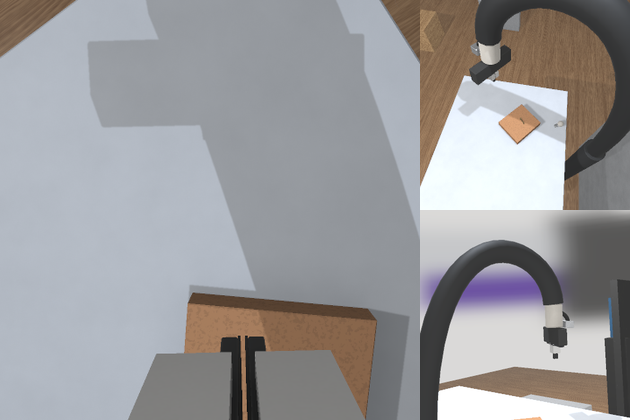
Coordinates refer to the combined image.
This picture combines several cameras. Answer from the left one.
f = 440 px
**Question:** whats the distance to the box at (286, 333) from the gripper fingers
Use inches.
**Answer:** Roughly 8.4 inches.

